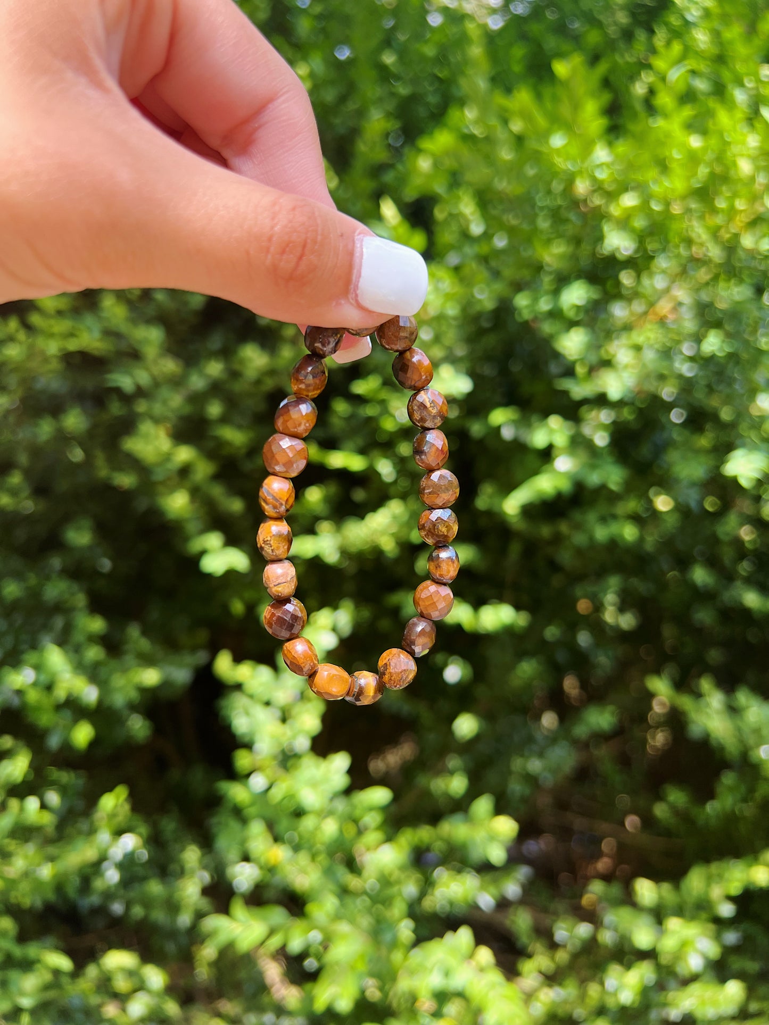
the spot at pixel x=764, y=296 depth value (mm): 234
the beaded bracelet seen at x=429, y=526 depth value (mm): 204
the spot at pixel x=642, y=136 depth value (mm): 238
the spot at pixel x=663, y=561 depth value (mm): 273
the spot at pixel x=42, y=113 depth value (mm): 163
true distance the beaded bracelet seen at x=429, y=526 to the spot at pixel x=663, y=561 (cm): 9.7
